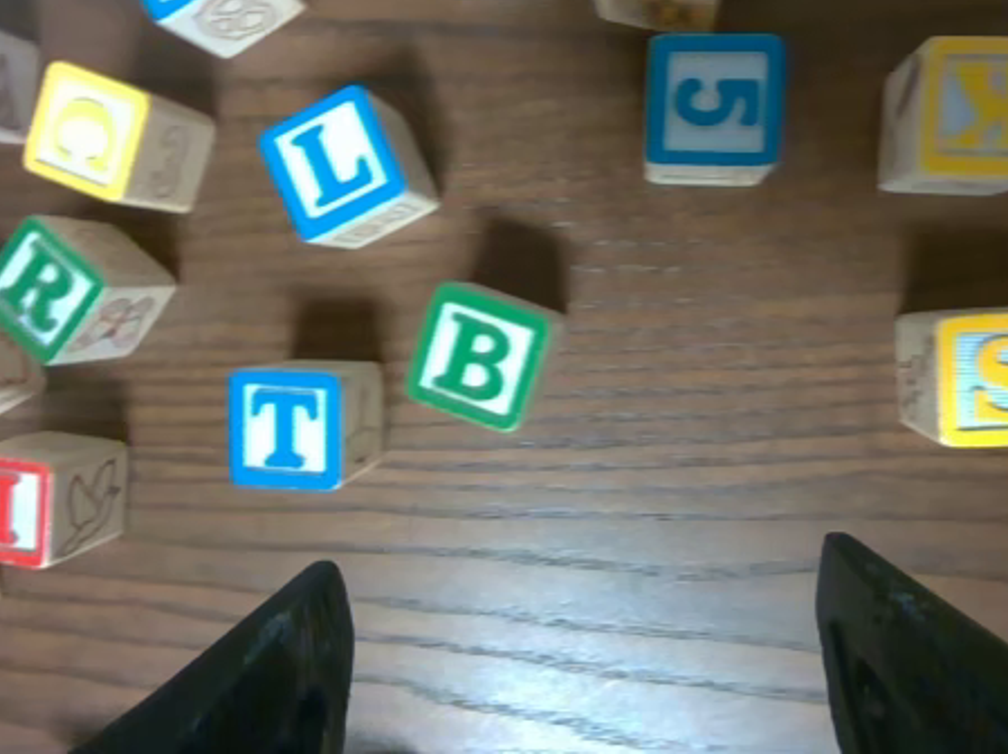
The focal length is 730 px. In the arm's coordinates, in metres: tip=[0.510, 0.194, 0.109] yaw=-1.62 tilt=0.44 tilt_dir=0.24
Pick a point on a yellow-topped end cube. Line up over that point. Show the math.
Yellow-topped end cube: at (1006, 353)
Going straight down, the gripper lands at: (618, 467)
Gap right in the image ≈ 0.088 m
Gap up in the image ≈ 0.033 m
Image right, in the arm's axes = (cos(yaw), sin(yaw)) = (cos(-1.62), sin(-1.62)) = (-0.049, -0.999)
Image up, in the arm's axes = (-sin(yaw), cos(yaw)) = (0.999, -0.049)
Move = gap right * image right + gap up * image up = 0.088 * (-0.049, -0.999) + 0.033 * (0.999, -0.049) = (0.029, -0.090) m
New position = tip + move = (0.510, 0.194) + (0.029, -0.090) = (0.539, 0.104) m
Distance to move = sqrt(0.029^2 + (-0.090)^2) = 0.095 m
Already lined up (within 0.02 m)? 0.095 >= 0.02, so no
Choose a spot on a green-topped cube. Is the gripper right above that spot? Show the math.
Green-topped cube: at (488, 335)
Going straight down, the gripper lands at: (618, 467)
Gap right in the image ≈ -0.030 m
Gap up in the image ≈ 0.037 m
Image right, in the arm's axes = (cos(yaw), sin(yaw)) = (cos(-1.62), sin(-1.62)) = (-0.049, -0.999)
Image up, in the arm's axes = (-sin(yaw), cos(yaw)) = (0.999, -0.049)
Move = gap right * image right + gap up * image up = -0.030 * (-0.049, -0.999) + 0.037 * (0.999, -0.049) = (0.038, 0.028) m
New position = tip + move = (0.510, 0.194) + (0.038, 0.028) = (0.548, 0.222) m
Distance to move = sqrt(0.038^2 + 0.028^2) = 0.047 m
Lined up (within 0.02 m)? 0.047 >= 0.02, so no
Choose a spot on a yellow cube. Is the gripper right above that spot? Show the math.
Yellow cube: at (977, 93)
Going straight down, the gripper lands at: (618, 467)
Gap right in the image ≈ 0.081 m
Gap up in the image ≈ 0.090 m
Image right, in the arm's axes = (cos(yaw), sin(yaw)) = (cos(-1.62), sin(-1.62)) = (-0.049, -0.999)
Image up, in the arm's axes = (-sin(yaw), cos(yaw)) = (0.999, -0.049)
Move = gap right * image right + gap up * image up = 0.081 * (-0.049, -0.999) + 0.090 * (0.999, -0.049) = (0.086, -0.085) m
New position = tip + move = (0.510, 0.194) + (0.086, -0.085) = (0.596, 0.109) m
Distance to move = sqrt(0.086^2 + (-0.085)^2) = 0.121 m
Lined up (within 0.02 m)? 0.121 >= 0.02, so no
